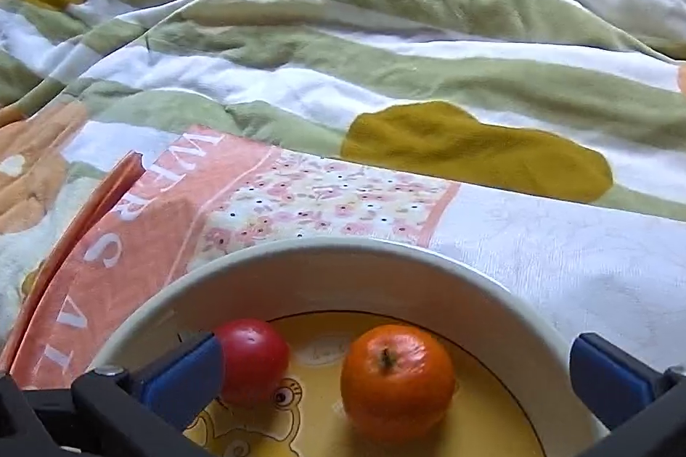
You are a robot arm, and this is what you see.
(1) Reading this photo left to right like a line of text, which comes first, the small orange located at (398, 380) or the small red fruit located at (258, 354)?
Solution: The small red fruit
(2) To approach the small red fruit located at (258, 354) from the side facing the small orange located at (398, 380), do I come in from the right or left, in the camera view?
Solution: Right
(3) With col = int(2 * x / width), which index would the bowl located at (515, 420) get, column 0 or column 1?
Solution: Column 1
